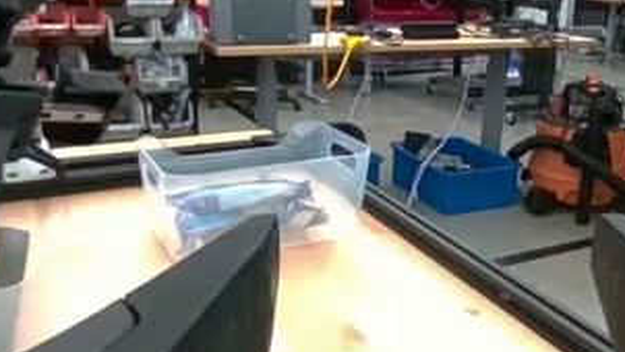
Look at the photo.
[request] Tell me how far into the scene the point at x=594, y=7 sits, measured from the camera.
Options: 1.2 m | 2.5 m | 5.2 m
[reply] 5.2 m
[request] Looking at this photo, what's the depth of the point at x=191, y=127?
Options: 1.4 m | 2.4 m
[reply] 2.4 m
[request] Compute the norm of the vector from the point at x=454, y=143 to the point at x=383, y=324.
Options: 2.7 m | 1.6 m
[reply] 2.7 m
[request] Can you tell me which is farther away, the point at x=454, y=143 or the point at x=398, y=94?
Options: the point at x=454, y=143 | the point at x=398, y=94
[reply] the point at x=398, y=94
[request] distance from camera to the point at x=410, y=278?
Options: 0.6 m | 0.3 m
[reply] 0.6 m
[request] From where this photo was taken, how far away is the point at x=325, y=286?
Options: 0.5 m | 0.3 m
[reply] 0.5 m
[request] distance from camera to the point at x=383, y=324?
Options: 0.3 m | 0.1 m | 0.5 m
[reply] 0.5 m
